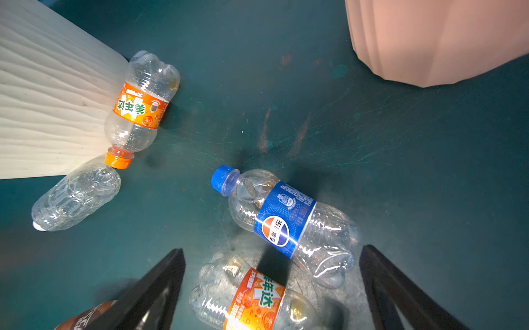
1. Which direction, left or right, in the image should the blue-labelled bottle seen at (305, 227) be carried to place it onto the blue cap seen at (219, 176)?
left
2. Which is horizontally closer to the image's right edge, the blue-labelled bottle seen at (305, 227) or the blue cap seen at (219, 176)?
the blue-labelled bottle
